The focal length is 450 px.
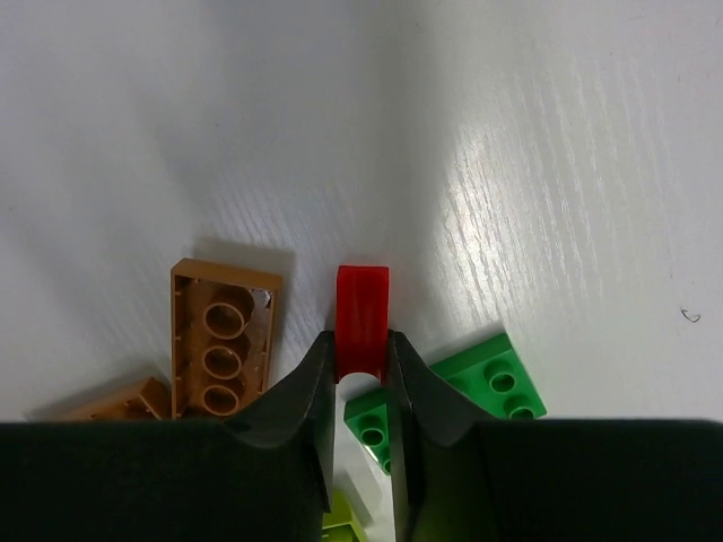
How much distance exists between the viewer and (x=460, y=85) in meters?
0.116

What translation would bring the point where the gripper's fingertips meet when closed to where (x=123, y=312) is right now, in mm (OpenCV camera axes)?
(-80, -9, 0)

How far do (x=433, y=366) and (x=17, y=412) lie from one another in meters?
0.160

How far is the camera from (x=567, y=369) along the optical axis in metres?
0.153

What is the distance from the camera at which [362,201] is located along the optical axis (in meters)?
0.130

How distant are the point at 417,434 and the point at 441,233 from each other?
7.6 centimetres

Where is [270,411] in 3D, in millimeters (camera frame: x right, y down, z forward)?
(-18, 25, 81)

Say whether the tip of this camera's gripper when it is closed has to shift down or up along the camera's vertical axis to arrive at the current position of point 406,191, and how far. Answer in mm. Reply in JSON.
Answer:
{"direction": "up", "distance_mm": 46}

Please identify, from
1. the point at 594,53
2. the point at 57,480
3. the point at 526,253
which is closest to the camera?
the point at 57,480

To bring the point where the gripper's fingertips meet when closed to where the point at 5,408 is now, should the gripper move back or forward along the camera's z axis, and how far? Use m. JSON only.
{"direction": "forward", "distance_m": 0.020}

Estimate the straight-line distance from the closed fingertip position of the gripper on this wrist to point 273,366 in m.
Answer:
0.033

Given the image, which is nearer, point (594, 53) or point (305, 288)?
point (594, 53)

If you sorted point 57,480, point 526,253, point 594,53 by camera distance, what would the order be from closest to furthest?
point 57,480, point 594,53, point 526,253

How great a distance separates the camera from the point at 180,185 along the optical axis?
130mm

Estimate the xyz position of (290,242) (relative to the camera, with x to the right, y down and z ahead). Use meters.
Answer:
(-0.024, -0.010, 0.136)

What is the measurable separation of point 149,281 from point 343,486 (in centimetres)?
11.0

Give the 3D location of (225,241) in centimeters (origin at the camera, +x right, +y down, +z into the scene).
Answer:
(-4.4, -1.1, 13.7)

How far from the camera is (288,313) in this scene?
0.147 meters

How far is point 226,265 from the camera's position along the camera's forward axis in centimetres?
13.8

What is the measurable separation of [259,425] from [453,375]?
0.084 m

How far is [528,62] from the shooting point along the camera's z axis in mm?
113

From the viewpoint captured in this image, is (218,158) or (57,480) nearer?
(57,480)

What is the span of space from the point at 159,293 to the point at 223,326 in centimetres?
2.6

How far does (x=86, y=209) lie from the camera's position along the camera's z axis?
0.439 ft

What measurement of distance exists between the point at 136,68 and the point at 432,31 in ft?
0.257

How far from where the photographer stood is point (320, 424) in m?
0.087
